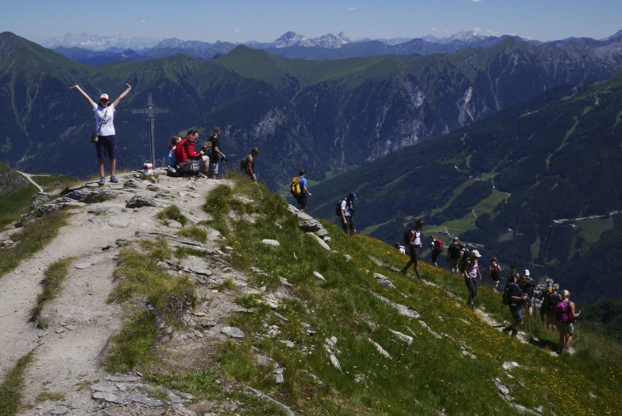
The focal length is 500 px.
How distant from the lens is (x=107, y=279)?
12695 mm

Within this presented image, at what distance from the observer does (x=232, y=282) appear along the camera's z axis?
1369 centimetres

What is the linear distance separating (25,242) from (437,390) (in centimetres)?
1343

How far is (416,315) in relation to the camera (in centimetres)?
1809

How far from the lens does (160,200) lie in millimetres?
19750

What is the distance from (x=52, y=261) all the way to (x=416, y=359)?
35.4ft

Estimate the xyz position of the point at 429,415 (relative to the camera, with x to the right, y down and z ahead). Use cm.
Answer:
(278, 488, 1169)

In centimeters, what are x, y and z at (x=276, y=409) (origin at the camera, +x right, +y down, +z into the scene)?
(-63, 362, 895)

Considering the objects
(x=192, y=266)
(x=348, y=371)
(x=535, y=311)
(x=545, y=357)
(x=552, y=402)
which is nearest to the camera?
(x=348, y=371)

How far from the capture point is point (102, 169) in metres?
20.8

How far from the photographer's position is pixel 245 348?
1073cm

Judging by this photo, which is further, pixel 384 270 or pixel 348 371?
pixel 384 270

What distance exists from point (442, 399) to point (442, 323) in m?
6.01

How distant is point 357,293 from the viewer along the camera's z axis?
54.9 ft

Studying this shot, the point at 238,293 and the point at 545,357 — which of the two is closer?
the point at 238,293

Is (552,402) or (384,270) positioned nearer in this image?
(552,402)

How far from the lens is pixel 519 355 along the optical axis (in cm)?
1964

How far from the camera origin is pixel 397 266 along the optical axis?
87.4 ft

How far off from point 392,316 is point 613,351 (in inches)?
631

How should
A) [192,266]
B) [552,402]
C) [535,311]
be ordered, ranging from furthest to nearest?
[535,311] > [552,402] > [192,266]

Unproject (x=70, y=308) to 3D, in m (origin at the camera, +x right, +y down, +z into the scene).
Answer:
(-5.59, 2.33, 11.55)

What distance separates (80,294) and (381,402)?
7590 mm

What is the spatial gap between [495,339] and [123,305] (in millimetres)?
14845
